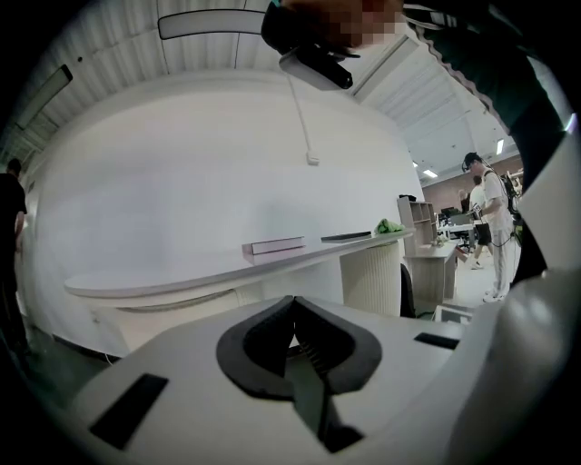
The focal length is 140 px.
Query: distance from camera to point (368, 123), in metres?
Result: 1.286
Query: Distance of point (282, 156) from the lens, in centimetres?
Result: 85.6
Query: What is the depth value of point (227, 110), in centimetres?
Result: 77.5
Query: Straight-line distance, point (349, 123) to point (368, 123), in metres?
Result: 0.413
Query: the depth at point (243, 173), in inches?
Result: 30.1
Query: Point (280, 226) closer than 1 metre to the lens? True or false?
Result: True
